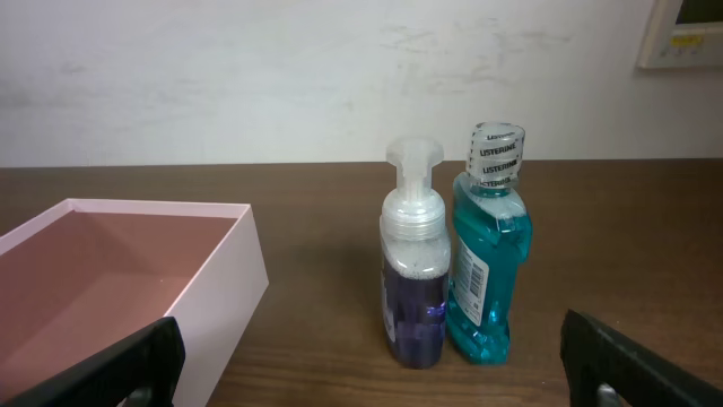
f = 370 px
1. Looking at the image, how far left or right of the fingertips is the mouthwash bottle @ (493, 225)?
A: 7.9cm left
B: 7.9cm right
B: 7.9cm right
2. what's the forward distance to the mouthwash bottle @ (493, 225) from the fingertips along the approach axis
A: 2.5cm
B: 5.5cm
C: 26.2cm
D: 12.0cm
D: 12.0cm
